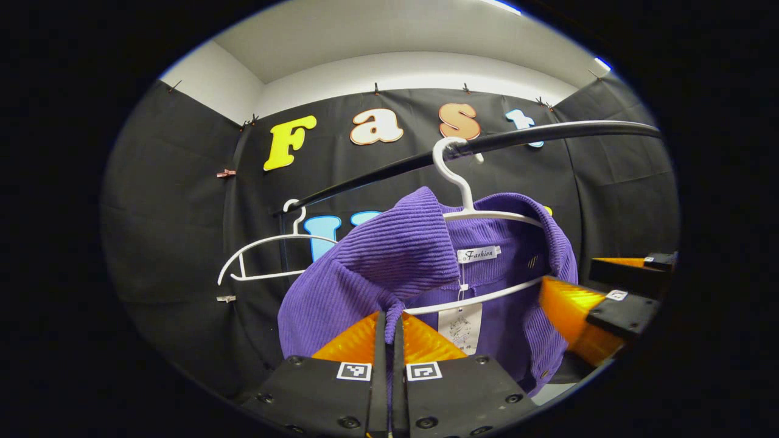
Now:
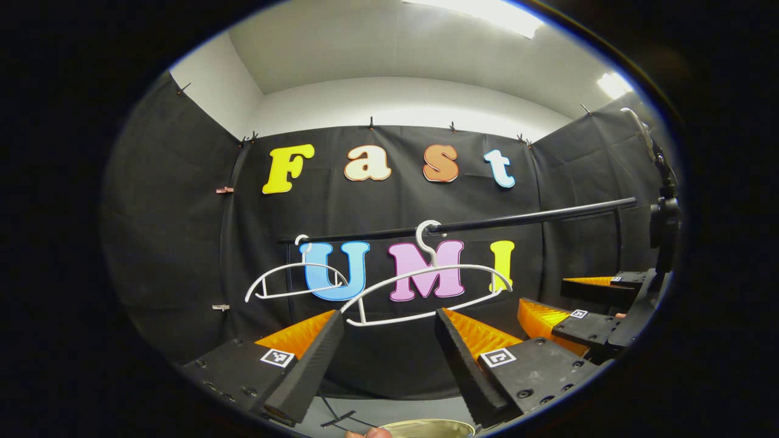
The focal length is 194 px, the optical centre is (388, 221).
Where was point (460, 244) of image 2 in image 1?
hidden
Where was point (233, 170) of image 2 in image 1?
[234, 153]
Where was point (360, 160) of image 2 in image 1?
[367, 124]
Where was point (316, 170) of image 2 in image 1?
[319, 138]
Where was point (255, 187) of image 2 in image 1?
[256, 165]
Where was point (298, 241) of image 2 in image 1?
[287, 207]
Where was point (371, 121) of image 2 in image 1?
[376, 87]
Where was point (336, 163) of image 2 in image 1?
[340, 130]
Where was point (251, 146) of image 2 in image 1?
[252, 129]
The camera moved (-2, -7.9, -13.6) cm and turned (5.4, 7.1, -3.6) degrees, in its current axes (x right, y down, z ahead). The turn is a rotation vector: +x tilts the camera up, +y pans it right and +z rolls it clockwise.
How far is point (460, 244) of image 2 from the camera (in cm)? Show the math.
Match in image 1: hidden, so can't triangulate
Depth by eye ~ 74.9 cm
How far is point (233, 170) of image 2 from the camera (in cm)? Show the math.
Match in image 1: (234, 153)
Lens distortion: too large to triangulate
Depth by eye ~ 84.6 cm
